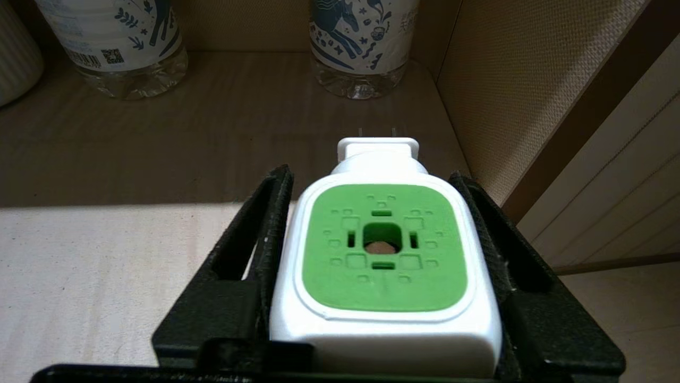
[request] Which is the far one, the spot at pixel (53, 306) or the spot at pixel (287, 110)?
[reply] The spot at pixel (287, 110).
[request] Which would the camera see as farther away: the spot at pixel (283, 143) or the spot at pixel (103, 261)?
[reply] The spot at pixel (283, 143).
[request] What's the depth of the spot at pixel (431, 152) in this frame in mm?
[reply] Approx. 215 millimeters.
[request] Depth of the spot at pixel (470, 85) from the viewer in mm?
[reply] Approx. 205 millimeters.
